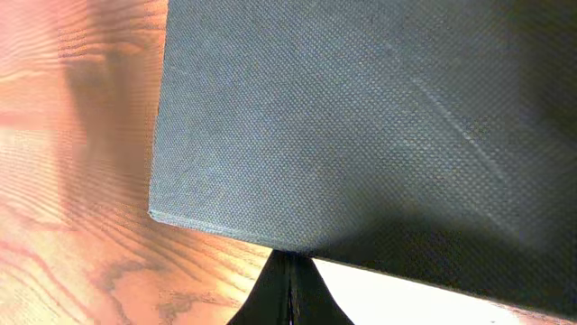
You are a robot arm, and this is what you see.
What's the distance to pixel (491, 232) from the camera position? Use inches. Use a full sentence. From the lens, pixel (491, 232) is about 2.5 in away.
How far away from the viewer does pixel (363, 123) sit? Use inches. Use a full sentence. The distance from the camera to pixel (363, 123) is 3.0 in.
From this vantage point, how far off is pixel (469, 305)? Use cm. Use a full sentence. The estimated depth of pixel (469, 305) from the camera is 12.3 cm.
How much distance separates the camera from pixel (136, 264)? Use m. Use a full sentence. Pixel (136, 264) is at a depth of 0.248 m.
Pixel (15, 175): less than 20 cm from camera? no
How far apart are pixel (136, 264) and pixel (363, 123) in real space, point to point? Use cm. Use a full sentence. Pixel (363, 123) lies at a distance from pixel (136, 264) of about 24.7 cm.
